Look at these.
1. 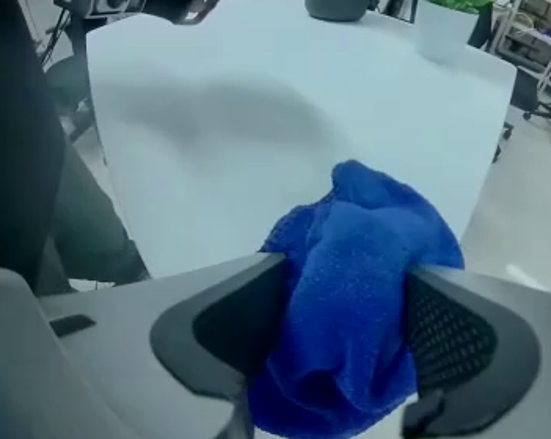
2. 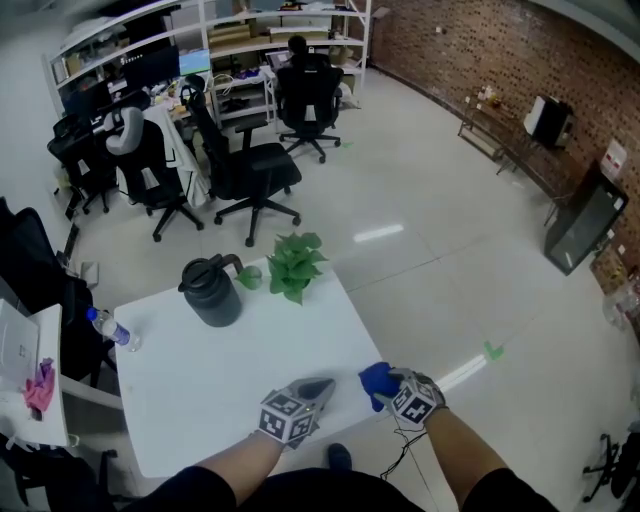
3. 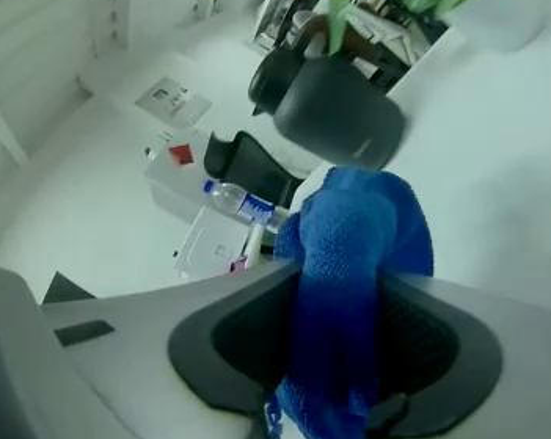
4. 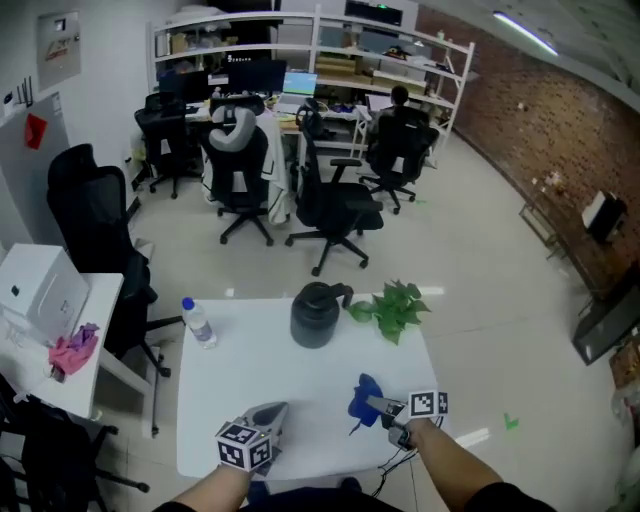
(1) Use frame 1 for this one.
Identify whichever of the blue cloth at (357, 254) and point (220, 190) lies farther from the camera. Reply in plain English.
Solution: Point (220, 190) is the more distant one.
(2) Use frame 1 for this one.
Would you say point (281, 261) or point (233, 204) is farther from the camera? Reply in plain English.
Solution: Point (233, 204) is the farther one.
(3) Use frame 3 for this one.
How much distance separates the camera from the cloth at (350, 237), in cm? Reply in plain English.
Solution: That's 9.6 centimetres.
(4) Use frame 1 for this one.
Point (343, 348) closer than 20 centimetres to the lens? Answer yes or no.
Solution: Yes
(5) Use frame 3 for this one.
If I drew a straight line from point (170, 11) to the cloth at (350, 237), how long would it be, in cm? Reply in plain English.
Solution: Around 380.3 centimetres.
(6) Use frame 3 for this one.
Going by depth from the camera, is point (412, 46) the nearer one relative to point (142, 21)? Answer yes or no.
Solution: Yes
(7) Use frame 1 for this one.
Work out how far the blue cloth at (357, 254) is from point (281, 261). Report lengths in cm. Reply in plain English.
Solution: approx 2.9 centimetres
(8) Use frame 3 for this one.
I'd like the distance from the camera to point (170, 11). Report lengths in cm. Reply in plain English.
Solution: I'd estimate 238.1 centimetres.
